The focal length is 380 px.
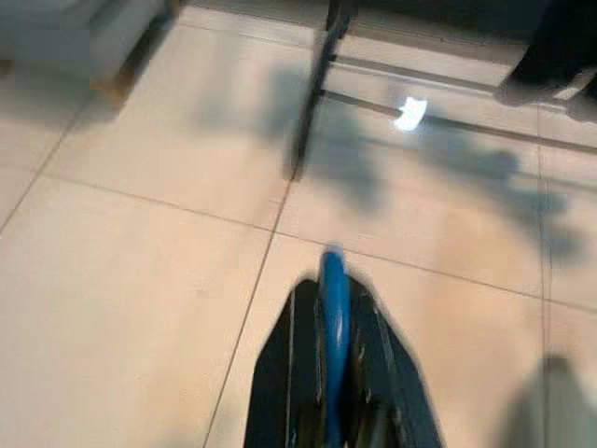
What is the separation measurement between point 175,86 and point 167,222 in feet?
1.224

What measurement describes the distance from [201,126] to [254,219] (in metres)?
0.273

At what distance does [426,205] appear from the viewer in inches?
31.91

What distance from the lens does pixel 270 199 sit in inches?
32.06

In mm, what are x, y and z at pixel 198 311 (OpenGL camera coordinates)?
(-191, -167, -705)

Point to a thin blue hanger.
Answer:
(335, 327)

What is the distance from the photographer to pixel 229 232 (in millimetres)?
780

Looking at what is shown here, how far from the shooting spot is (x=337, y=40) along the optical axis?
33.14 inches

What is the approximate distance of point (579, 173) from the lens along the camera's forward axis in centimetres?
85.8

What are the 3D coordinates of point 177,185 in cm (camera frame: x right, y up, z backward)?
(-26.7, 8.2, -82.1)

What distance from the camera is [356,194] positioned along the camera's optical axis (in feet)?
2.668

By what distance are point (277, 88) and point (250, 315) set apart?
1.860ft

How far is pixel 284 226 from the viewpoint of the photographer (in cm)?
78.6

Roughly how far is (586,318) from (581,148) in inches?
16.28

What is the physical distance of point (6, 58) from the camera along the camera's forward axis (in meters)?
0.860

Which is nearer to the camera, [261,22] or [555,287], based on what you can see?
[555,287]

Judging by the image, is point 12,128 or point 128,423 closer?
point 128,423
